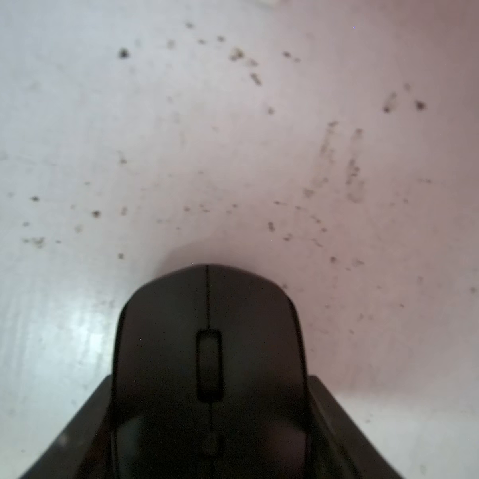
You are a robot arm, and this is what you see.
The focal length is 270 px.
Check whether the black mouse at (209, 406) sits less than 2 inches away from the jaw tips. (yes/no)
yes
